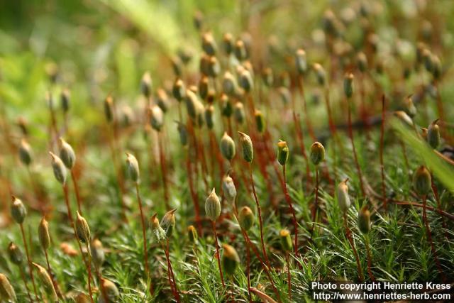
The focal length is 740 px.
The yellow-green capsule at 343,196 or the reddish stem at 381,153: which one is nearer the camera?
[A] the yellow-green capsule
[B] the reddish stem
[A] the yellow-green capsule
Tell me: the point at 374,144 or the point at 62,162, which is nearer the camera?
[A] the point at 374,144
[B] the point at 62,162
[B] the point at 62,162
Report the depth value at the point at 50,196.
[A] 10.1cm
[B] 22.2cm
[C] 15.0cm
[B] 22.2cm
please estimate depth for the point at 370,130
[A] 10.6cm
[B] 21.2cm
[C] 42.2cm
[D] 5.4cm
[B] 21.2cm
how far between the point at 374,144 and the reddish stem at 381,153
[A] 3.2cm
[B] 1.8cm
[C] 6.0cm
[A] 3.2cm
